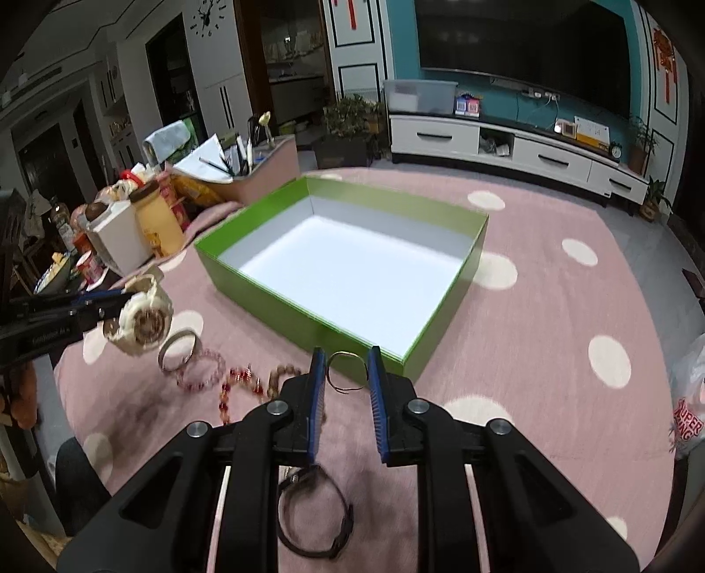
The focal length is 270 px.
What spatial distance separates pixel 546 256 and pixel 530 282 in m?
0.07

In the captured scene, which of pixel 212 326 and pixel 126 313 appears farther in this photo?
pixel 212 326

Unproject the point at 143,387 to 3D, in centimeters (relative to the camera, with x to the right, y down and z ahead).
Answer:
(-23.3, 11.5, 22.7)

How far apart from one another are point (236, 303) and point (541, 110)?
86.79 inches

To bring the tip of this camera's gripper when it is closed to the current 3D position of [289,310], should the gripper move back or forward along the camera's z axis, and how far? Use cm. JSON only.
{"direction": "forward", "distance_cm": 7.4}

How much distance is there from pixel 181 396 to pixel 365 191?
32.9 centimetres

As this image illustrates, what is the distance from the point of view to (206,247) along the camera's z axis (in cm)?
30.0

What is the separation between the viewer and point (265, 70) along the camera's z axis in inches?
79.41

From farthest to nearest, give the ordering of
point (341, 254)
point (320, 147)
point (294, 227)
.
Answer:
point (320, 147) > point (294, 227) > point (341, 254)

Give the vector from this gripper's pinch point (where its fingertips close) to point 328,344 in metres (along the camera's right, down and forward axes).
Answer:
(-0.017, 0.007, 0.072)

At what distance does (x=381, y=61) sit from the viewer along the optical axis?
1.49 meters

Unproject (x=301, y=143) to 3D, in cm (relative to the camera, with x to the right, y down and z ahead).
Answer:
(-51.8, -155.1, 263.9)

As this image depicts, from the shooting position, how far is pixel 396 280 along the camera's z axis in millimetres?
306

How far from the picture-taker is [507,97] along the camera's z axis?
133.2cm

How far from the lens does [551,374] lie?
0.633 feet

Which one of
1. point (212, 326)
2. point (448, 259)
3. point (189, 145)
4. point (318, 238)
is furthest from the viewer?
point (189, 145)

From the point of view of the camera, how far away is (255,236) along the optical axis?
360 millimetres

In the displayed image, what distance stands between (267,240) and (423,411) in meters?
0.35

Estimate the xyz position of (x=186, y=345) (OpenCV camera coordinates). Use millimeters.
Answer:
(-188, 68, 269)

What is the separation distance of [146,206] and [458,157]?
1775mm

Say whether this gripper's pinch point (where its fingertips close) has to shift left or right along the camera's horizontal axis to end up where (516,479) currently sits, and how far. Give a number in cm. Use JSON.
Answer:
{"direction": "right", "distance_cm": 3.8}

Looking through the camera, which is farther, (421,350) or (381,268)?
(381,268)

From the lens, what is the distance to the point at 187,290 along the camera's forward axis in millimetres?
341

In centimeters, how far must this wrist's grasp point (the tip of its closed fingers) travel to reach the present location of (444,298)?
8.9

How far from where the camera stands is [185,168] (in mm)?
404

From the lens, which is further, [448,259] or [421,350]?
[448,259]

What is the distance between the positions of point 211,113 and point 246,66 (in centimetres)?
75.7
